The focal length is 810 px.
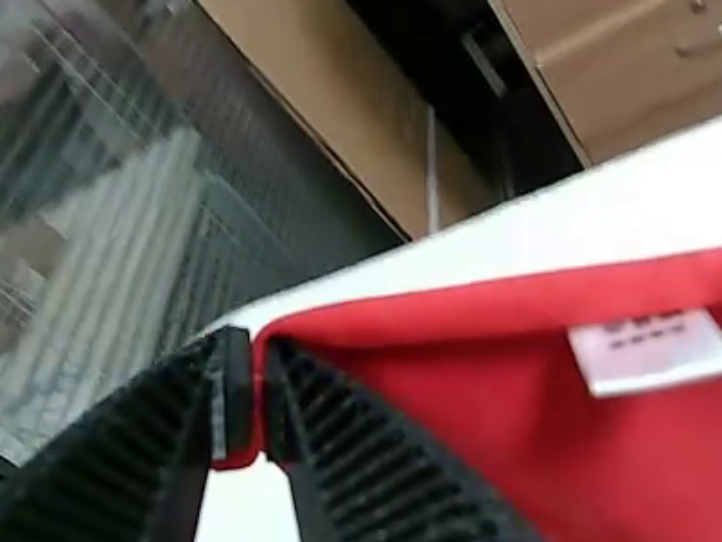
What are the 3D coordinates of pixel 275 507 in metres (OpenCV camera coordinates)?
(-0.057, 0.157, 0.552)

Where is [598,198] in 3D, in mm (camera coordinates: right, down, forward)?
(169, -53, 604)

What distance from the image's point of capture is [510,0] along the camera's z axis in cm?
157.2

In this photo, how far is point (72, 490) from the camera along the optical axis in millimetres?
90

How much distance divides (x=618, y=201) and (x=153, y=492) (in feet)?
1.776

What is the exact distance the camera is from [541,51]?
5.365 feet

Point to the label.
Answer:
[651,345]

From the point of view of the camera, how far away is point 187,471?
0.338 feet

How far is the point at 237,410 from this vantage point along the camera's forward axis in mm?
122

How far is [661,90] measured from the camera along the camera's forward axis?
5.443ft

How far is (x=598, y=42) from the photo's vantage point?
62.96 inches

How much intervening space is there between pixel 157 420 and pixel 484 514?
4.3cm

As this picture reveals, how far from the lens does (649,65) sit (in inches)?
63.94

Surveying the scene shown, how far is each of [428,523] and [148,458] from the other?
0.035m
